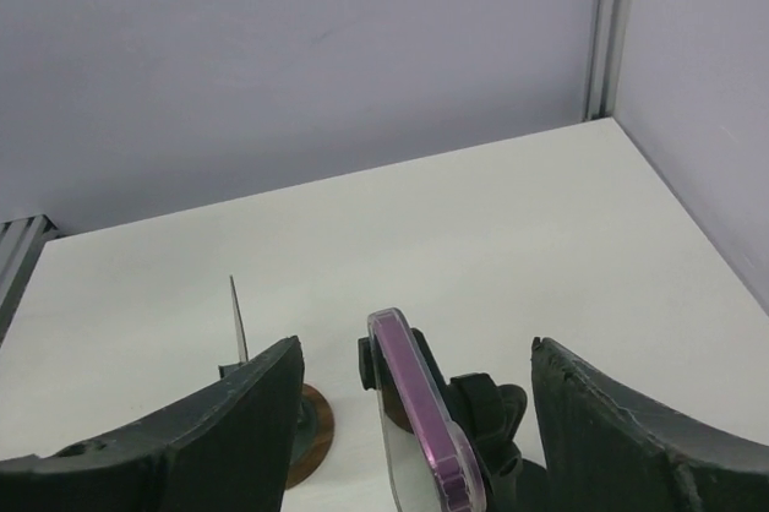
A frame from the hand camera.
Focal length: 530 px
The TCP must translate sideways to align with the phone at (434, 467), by 5 mm right.
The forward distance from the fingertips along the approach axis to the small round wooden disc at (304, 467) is 65 mm.
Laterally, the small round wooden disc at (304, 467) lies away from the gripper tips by 87 mm left.
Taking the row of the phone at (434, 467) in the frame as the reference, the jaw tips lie above it.
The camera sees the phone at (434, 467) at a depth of 139 mm.
